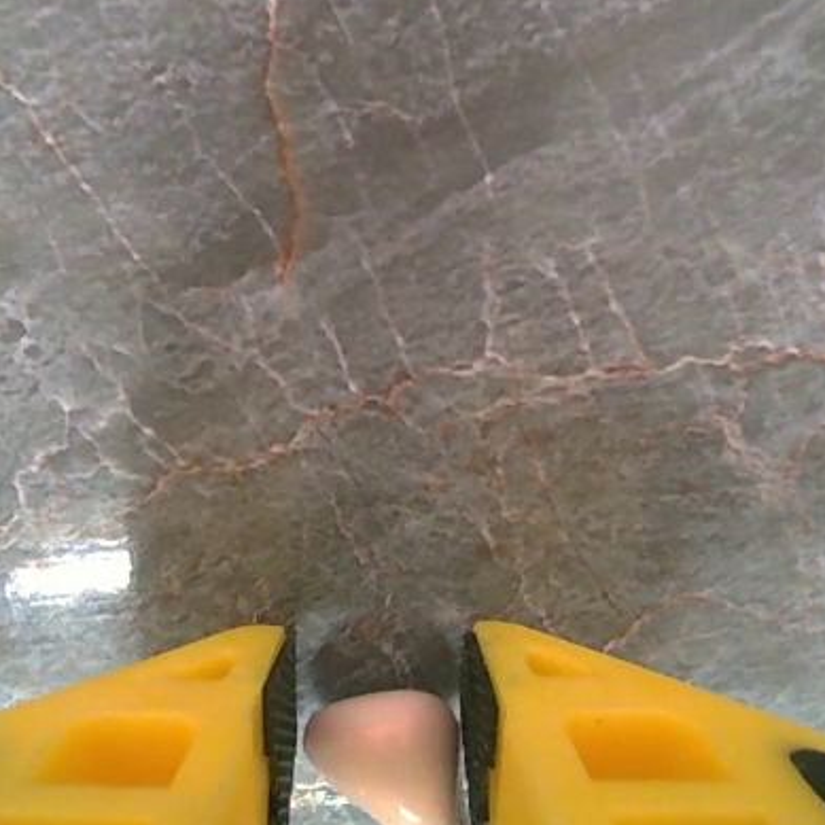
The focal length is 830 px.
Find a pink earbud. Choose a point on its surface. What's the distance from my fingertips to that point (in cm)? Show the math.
Where the fingertips would meet: pixel (382, 659), depth ≈ 9.3 cm
Pink earbud: pixel (387, 747), depth ≈ 8.7 cm
Forward = object depth − fingertip depth = 8.7 − 9.3 = -0.6 cm
Right of the fingertips ≈ 0.0 cm
Down from the fingertips ≈ 0.7 cm
Total distance = √(forward² + right² + down²) = √((-0.6)² + 0.0² + 0.7²) = 0.9 cm
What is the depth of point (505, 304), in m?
0.079
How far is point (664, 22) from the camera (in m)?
0.070
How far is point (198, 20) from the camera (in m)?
0.071
